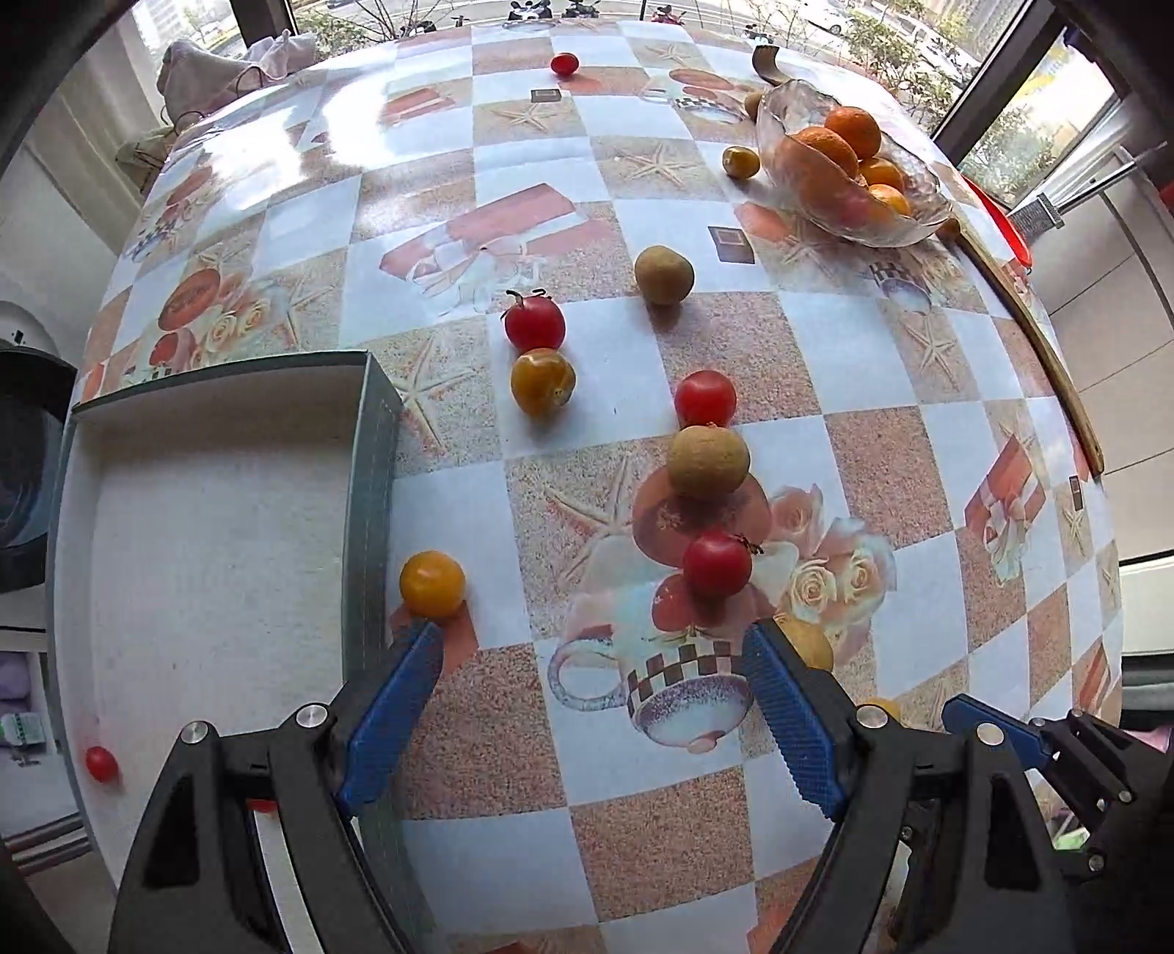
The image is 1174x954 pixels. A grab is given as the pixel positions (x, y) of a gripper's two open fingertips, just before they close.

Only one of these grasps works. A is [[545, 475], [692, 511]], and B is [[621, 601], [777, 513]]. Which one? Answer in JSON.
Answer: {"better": "B", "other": "misses"}

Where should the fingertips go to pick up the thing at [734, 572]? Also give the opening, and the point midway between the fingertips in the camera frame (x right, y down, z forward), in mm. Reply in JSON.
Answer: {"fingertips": [[632, 540], [781, 578]], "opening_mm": 56, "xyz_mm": [41, 20, 151]}

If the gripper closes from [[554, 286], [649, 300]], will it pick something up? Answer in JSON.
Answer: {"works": false, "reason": "finger_hits_object"}

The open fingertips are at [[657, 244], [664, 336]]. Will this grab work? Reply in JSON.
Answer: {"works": true}

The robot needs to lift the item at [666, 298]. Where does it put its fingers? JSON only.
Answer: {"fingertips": [[606, 269], [712, 305]]}

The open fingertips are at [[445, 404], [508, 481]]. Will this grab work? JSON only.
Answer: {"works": false, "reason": "misses"}

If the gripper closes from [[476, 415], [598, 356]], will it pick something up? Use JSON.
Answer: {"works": true}

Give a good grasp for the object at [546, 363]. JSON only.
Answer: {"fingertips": [[483, 396], [605, 387]]}

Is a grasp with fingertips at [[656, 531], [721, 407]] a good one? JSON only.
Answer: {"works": true}

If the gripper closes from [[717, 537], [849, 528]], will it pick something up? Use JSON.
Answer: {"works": false, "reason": "misses"}

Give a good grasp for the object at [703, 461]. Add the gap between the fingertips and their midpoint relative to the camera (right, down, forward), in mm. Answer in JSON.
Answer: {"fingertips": [[614, 500], [775, 448]], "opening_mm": 64, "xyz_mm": [38, -10, 155]}

